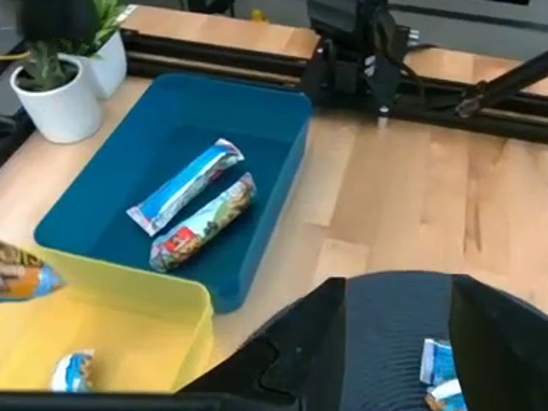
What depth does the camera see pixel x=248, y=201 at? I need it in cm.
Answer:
approx. 50.7 centimetres
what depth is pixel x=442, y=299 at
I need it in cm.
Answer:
approx. 43.3 centimetres
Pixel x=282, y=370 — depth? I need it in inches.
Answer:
approx. 2.5 inches
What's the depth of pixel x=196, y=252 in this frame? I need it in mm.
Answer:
approx. 492 millimetres
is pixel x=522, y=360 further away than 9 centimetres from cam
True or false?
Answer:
false
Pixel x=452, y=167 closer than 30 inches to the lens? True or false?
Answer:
true
